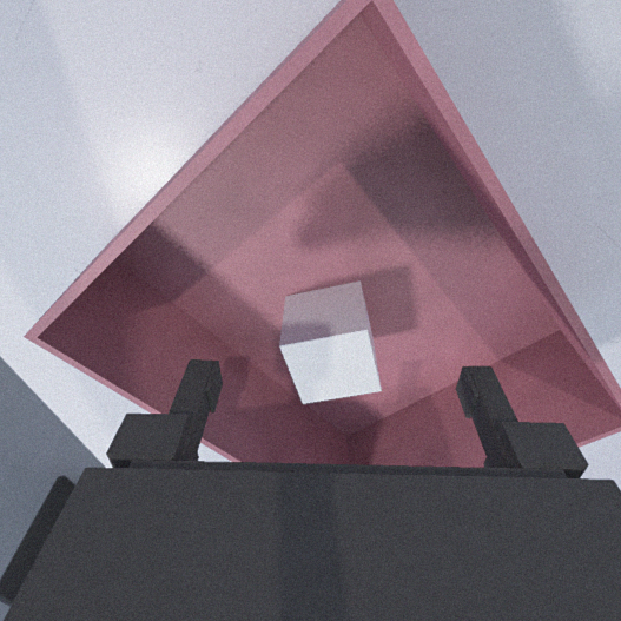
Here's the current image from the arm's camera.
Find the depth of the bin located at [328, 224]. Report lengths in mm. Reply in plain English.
In this image, the depth of the bin located at [328, 224] is roughly 213 mm.
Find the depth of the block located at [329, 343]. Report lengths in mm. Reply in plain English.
In this image, the depth of the block located at [329, 343] is roughly 203 mm.
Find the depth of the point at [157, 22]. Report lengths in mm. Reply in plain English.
In this image, the depth of the point at [157, 22] is roughly 166 mm.
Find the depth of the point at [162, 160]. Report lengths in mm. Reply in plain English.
In this image, the depth of the point at [162, 160] is roughly 199 mm.
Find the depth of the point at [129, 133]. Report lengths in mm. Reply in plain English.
In this image, the depth of the point at [129, 133] is roughly 191 mm.
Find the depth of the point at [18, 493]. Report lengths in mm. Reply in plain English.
In this image, the depth of the point at [18, 493] is roughly 1997 mm.
